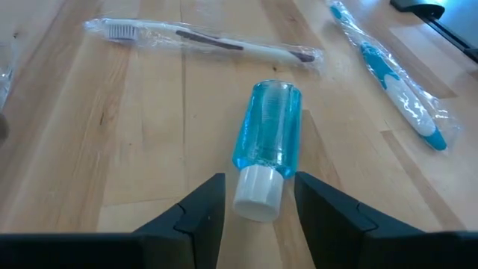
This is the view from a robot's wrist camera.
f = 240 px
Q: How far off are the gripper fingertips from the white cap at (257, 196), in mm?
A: Around 8 millimeters to the white cap at (257, 196).
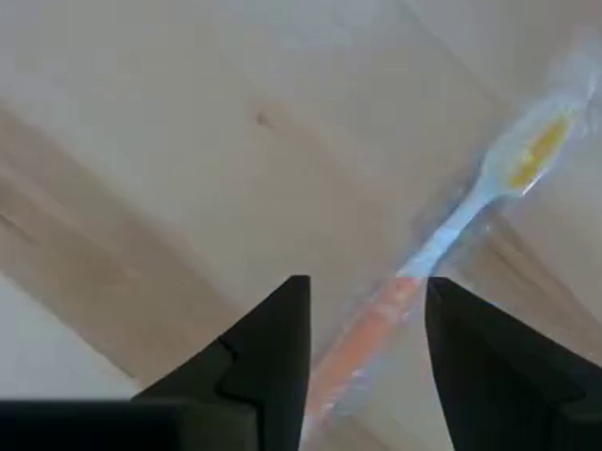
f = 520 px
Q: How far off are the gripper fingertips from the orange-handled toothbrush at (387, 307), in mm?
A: Around 49 millimeters to the orange-handled toothbrush at (387, 307).
